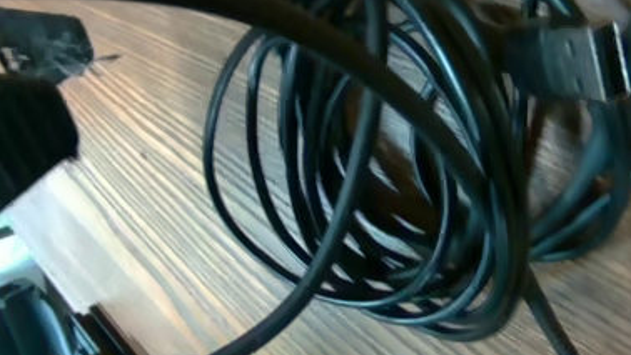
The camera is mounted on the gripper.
viewer distance to the surface at x=112, y=34	27.1cm
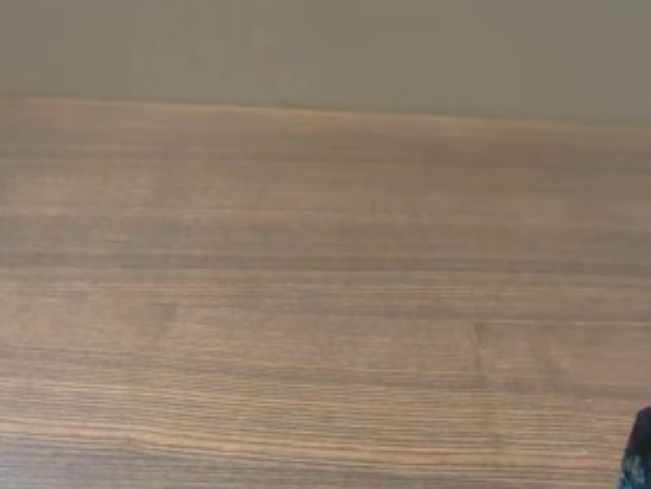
viewer distance to the surface at x=609, y=317	39.4cm
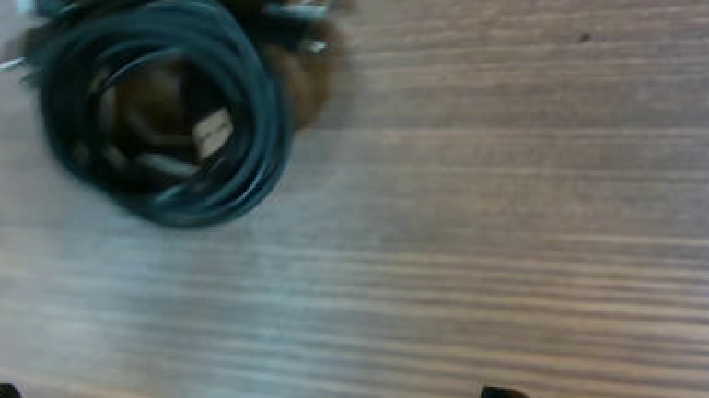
viewer distance to the surface at x=577, y=293	21.4cm
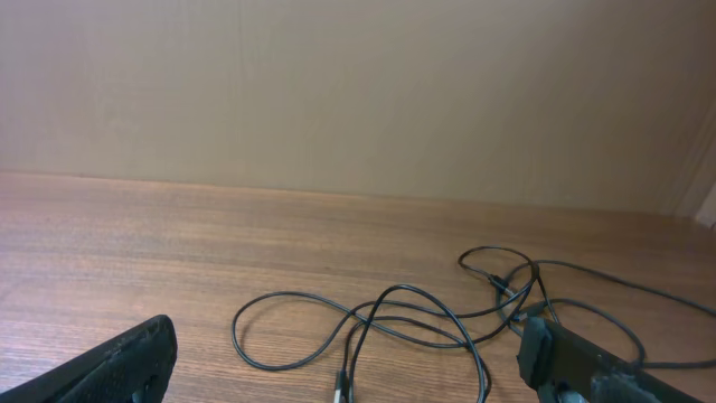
viewer distance to the table at x=168, y=246	46.3cm
